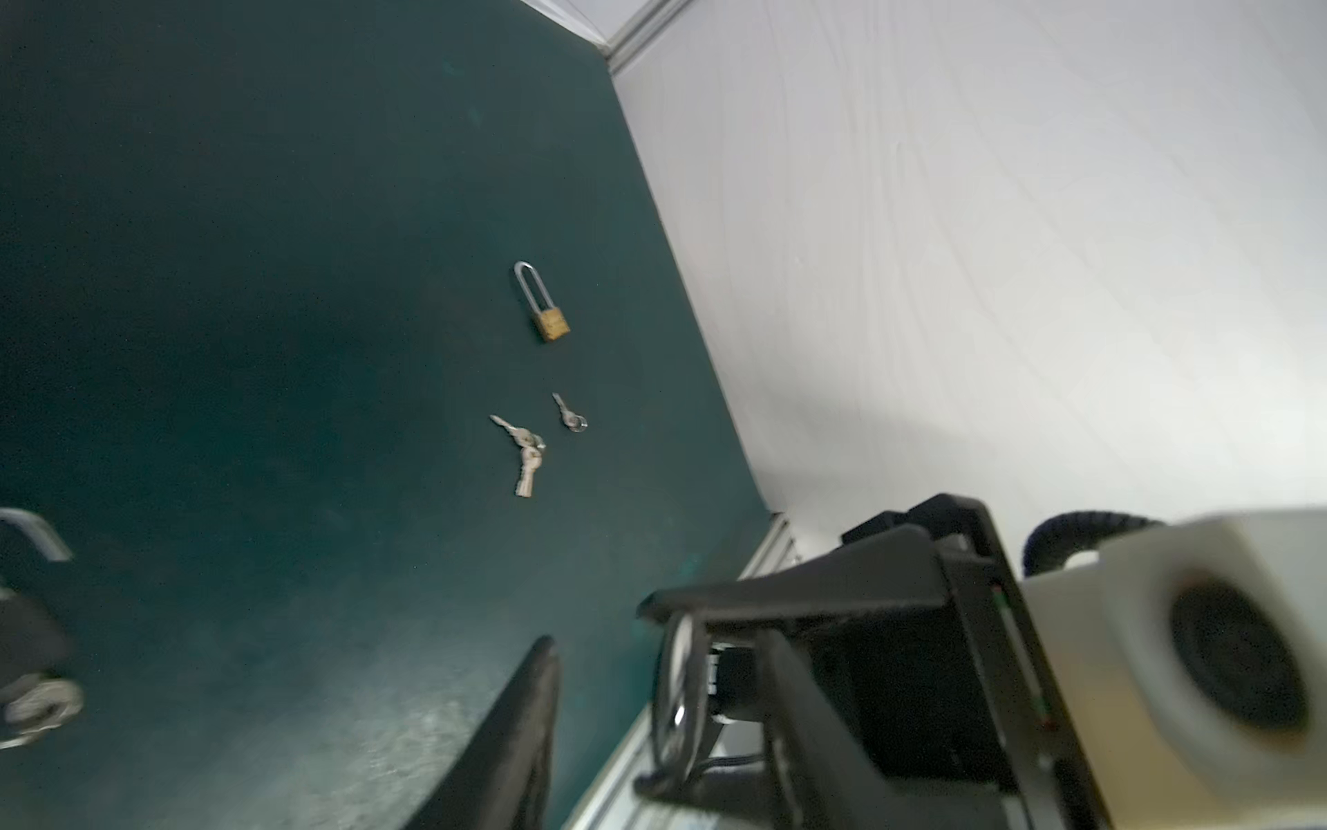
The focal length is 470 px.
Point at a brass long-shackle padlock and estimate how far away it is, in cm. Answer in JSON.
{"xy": [550, 321], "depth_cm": 43.8}
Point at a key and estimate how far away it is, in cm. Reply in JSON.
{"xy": [532, 456], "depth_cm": 39.3}
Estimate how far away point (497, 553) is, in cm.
34.6
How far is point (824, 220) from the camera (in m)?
0.631
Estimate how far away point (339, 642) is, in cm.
25.8
